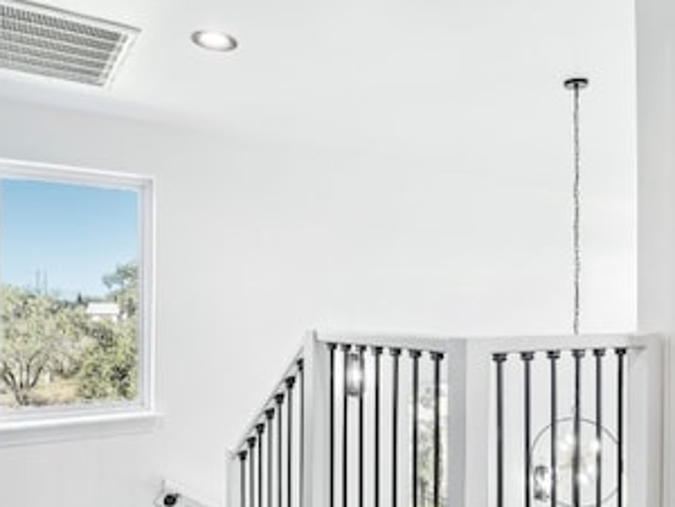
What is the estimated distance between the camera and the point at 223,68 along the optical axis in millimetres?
3315

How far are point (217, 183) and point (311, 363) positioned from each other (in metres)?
2.14

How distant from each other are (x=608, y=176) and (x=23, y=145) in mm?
4028

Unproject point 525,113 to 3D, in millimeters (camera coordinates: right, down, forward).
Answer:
(1069, -777, 3761)

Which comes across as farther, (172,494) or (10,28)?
(172,494)

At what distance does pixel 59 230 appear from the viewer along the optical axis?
13.6ft

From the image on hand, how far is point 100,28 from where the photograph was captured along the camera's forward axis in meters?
2.95

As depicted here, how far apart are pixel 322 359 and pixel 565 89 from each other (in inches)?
75.2

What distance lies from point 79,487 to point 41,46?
2.30 m

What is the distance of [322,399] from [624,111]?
2462 millimetres

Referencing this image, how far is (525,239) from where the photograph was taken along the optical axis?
5.53 m

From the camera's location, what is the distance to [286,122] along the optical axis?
161 inches

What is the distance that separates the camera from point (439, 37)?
284 cm

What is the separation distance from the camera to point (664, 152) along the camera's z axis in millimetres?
2122

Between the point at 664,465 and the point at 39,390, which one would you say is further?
the point at 39,390

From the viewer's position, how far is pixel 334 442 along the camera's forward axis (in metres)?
2.51

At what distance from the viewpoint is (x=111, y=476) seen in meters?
3.97

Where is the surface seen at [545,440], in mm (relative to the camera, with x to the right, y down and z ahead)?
(1495, 1338, 4535)

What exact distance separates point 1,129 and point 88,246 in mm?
731

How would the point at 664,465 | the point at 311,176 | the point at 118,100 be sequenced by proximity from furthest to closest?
the point at 311,176
the point at 118,100
the point at 664,465

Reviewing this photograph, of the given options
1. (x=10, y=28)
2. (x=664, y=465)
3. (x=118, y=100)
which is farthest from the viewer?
(x=118, y=100)

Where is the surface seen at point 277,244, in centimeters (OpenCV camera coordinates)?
(-36, -4, 453)
